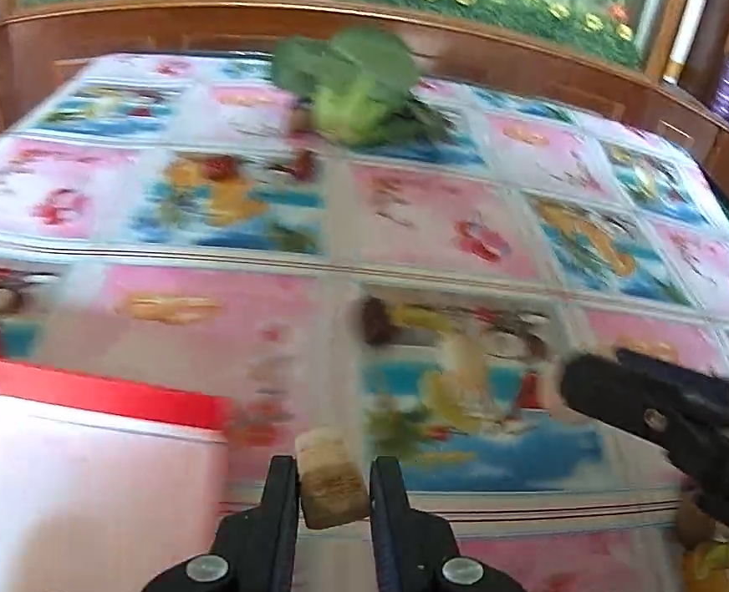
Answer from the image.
From the camera's viewpoint, the closer of the spot at (x=521, y=320) and the spot at (x=114, y=155) is the spot at (x=521, y=320).
Comparing how far the spot at (x=681, y=432) and the spot at (x=728, y=322) are from the camera, the nearer is the spot at (x=681, y=432).
Seen from the camera, the spot at (x=30, y=438) lies at a depth of 176mm.
